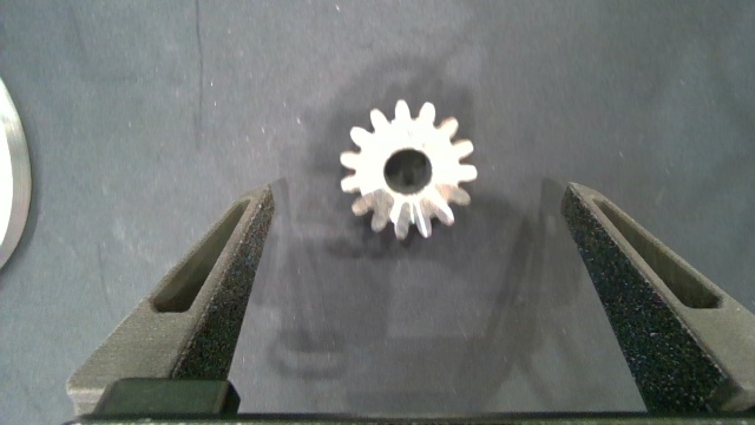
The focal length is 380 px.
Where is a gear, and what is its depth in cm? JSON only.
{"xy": [409, 172], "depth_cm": 14.1}
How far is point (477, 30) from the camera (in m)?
0.130
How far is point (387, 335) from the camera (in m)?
0.159
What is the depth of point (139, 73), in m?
0.137
